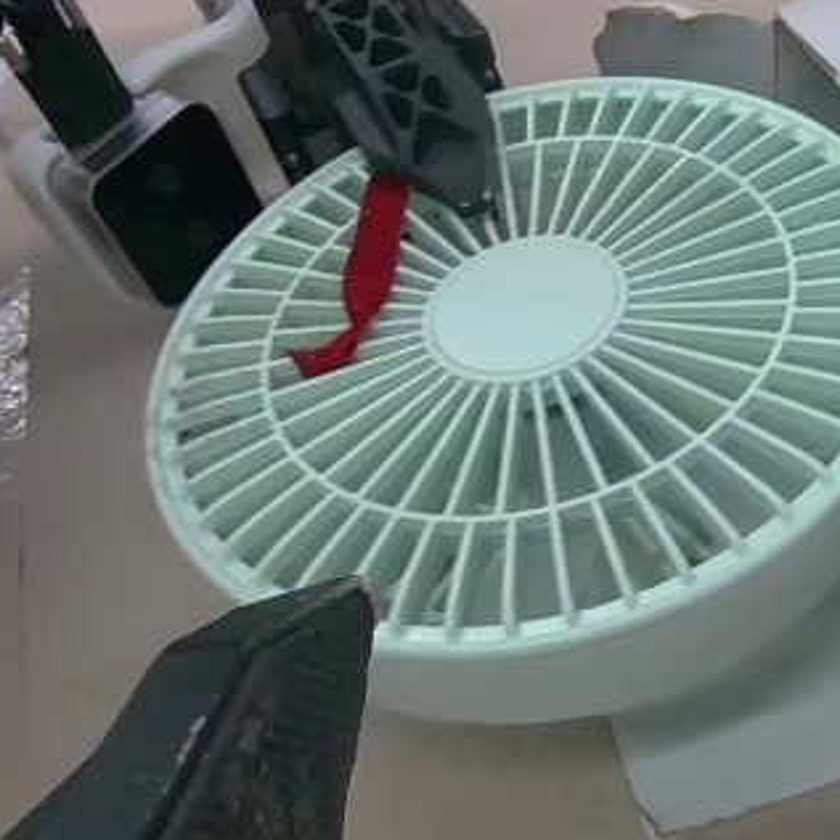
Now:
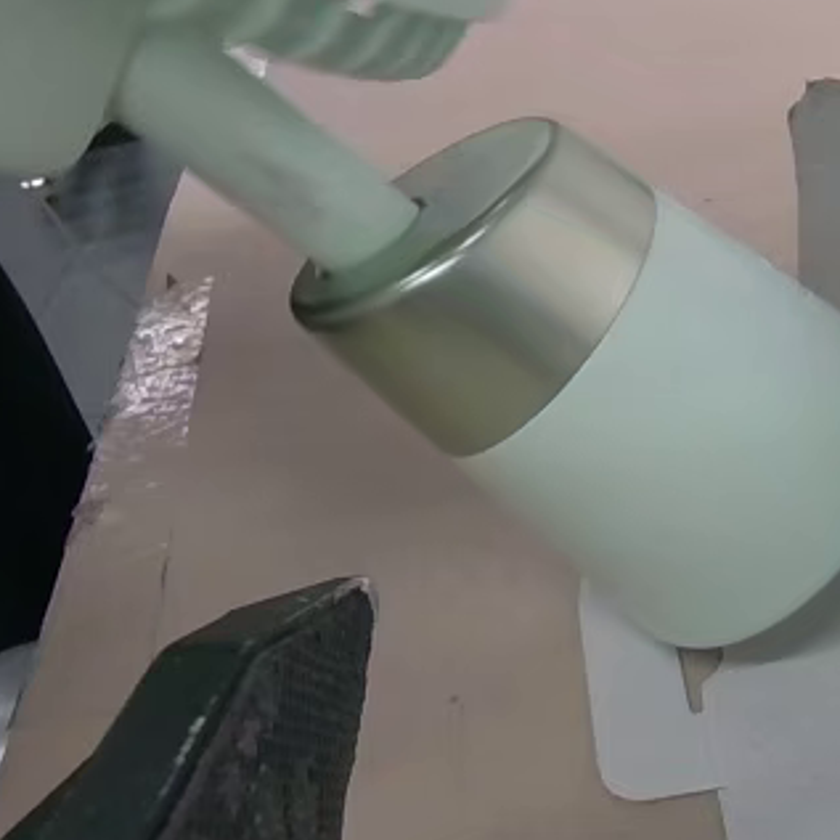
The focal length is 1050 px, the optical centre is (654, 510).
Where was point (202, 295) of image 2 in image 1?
[21, 286]
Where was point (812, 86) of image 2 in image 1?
[611, 15]
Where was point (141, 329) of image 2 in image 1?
out of view
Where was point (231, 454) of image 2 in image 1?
[75, 440]
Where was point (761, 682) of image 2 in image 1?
hidden
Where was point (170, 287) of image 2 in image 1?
out of view
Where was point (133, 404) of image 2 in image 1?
out of view
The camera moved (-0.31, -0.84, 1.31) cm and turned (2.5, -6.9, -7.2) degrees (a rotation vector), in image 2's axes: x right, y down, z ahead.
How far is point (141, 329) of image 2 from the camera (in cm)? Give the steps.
In image 1: out of view, so can't triangulate
Estimated depth ≈ 34.6 cm
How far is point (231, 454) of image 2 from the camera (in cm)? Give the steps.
In image 1: (75, 440)
Lens distortion: small
Corrected for the turn = (75, 440) rotated by (-2.5, 6.9, 7.2) degrees = (241, 428)
Disparity in y = 428 - 454 = -26 px
Pixels from centre = 428 - 510 = -82 px
Depth = (focal length × move down - pixels from centre × move ahead) / disparity = (1050 × (-0.84) - (-82) × 1.31) / (-26) = (-882 - (-107.42)) / (-26) = -774.58 / (-26) = 29.8 cm
